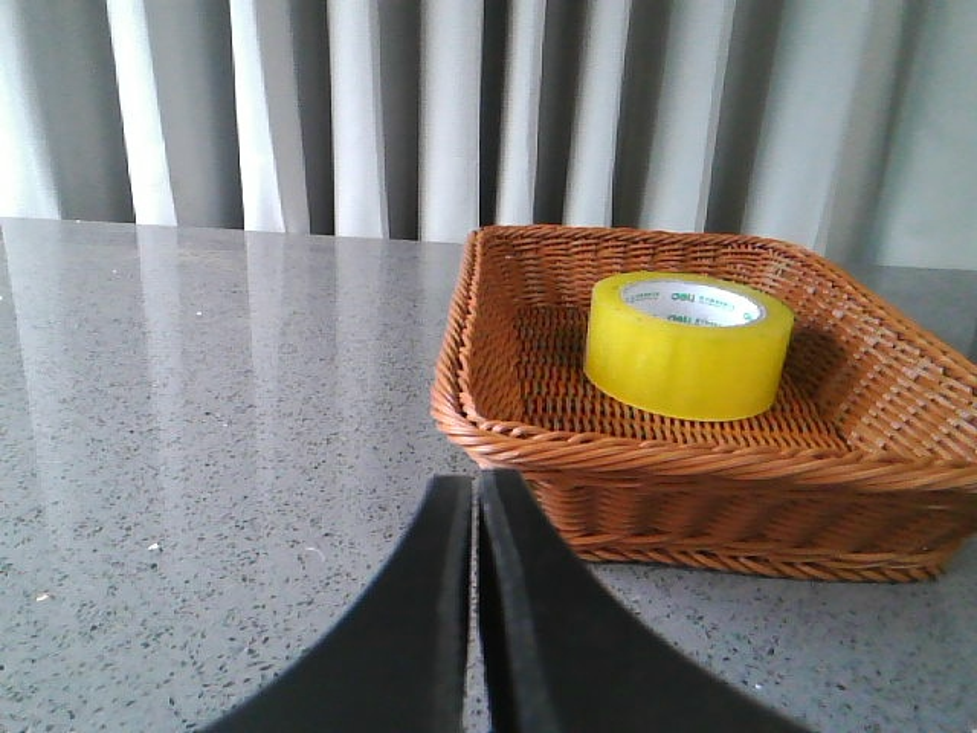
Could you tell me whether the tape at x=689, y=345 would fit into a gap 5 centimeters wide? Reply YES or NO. NO
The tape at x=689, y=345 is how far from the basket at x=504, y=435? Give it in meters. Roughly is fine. 0.16 meters
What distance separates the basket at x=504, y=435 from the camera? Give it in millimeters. 268 millimeters
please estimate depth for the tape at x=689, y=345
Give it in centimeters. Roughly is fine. 40 centimeters
